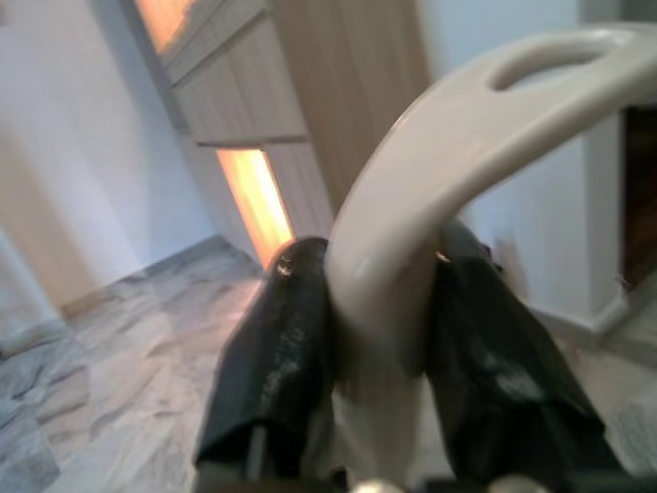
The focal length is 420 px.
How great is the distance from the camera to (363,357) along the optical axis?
0.245 ft

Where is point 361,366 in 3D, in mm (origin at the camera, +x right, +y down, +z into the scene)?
(6, 23, 75)

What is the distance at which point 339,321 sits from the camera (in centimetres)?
7.4

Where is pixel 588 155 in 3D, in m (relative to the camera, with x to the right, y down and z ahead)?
(0.586, -0.191, 0.931)

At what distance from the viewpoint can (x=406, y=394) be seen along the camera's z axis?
0.08 m

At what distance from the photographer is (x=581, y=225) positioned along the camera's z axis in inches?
39.39

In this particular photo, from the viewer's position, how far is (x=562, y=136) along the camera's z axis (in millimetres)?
77

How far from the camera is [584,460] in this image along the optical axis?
7.1 centimetres

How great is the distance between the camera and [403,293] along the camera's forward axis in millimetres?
65

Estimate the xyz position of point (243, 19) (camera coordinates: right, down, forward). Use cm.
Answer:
(-22.5, -58.3, 108.8)

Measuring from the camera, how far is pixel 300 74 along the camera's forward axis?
1.00 m

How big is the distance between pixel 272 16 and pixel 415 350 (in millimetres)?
1045

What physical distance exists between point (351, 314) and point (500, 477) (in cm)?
4.9

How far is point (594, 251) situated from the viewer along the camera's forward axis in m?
1.02
